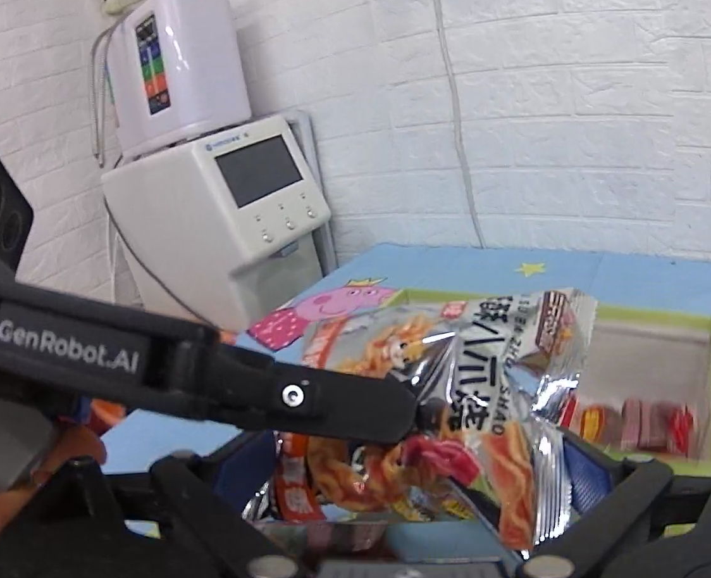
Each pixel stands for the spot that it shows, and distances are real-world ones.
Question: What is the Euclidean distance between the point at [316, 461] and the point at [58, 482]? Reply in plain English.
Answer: Measured in 3D, the distance from the point at [316, 461] to the point at [58, 482] is 80 mm.

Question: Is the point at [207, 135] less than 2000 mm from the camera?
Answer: Yep.

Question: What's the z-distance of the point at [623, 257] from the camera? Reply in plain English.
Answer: The camera sees the point at [623, 257] at a depth of 607 mm.

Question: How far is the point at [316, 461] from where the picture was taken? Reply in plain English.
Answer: The point at [316, 461] lies at roughly 137 mm from the camera.

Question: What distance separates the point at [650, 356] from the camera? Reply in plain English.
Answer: The depth at the point at [650, 356] is 313 mm.

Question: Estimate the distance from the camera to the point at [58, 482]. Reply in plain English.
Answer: The camera sees the point at [58, 482] at a depth of 73 mm.

